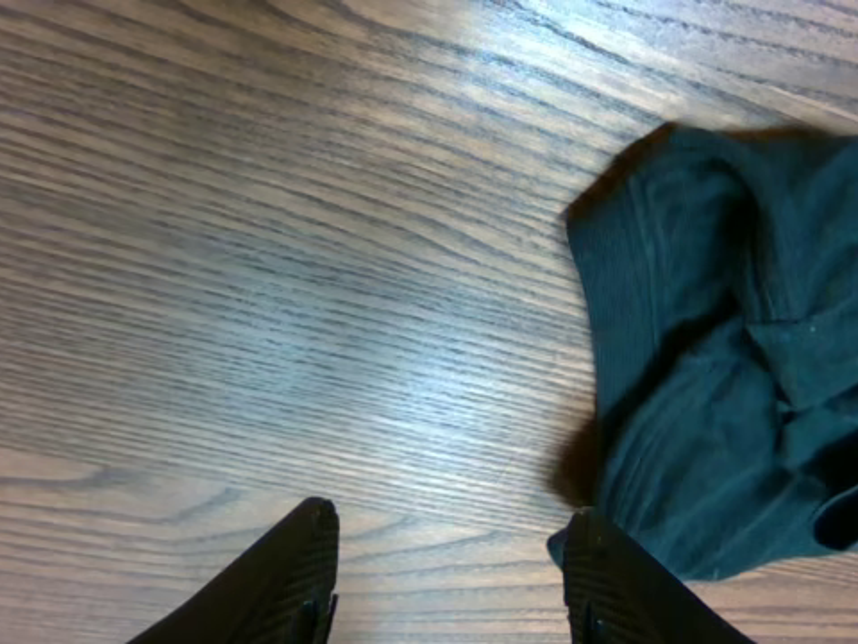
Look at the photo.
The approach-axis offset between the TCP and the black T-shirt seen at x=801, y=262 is 0.058 m.
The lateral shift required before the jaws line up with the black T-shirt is 0.082 m to the right.
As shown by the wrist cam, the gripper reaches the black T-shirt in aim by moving up.
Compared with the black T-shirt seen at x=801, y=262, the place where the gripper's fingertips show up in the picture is lower.
